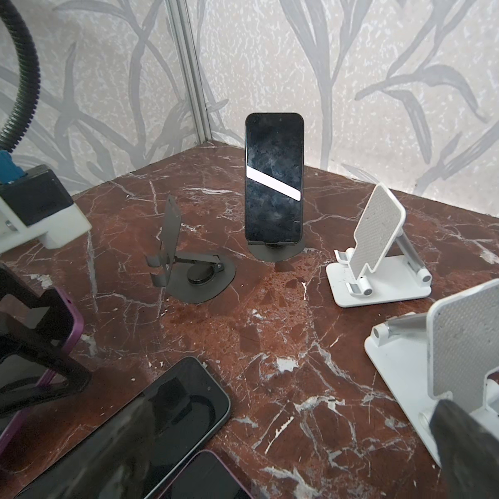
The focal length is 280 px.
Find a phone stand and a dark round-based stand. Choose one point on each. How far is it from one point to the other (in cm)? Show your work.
Phone stand: pixel (356, 281), depth ≈ 32.3 cm
Dark round-based stand: pixel (264, 252), depth ≈ 39.0 cm
Offset across the image ≈ 11.6 cm
Depth offset = 39.0 - 32.3 = 6.7 cm
Distance = sqrt(offset across the image^2 + depth offset^2) = sqrt(11.6^2 + 6.7^2) = 13.4 cm
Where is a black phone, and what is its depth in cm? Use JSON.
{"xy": [206, 479], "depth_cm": 19.3}
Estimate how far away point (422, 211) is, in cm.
45.1
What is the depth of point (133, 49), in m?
0.615
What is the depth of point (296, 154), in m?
0.339
